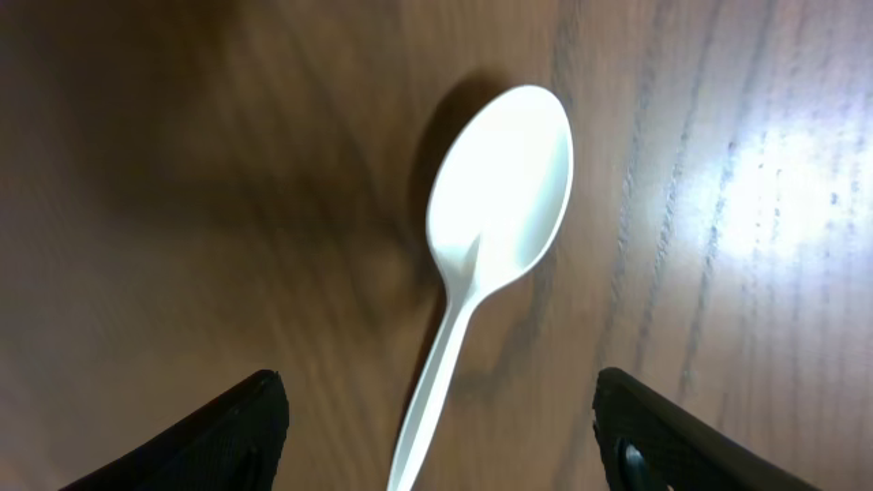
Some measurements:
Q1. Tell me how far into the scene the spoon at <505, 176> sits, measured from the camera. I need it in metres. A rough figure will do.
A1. 0.13 m

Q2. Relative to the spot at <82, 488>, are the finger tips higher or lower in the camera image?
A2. higher

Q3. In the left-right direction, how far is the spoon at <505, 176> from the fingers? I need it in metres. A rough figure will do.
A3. right: 0.02 m

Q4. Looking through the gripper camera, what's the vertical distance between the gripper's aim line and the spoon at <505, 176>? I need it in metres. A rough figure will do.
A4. up: 0.04 m

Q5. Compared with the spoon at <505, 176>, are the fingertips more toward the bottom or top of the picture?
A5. bottom

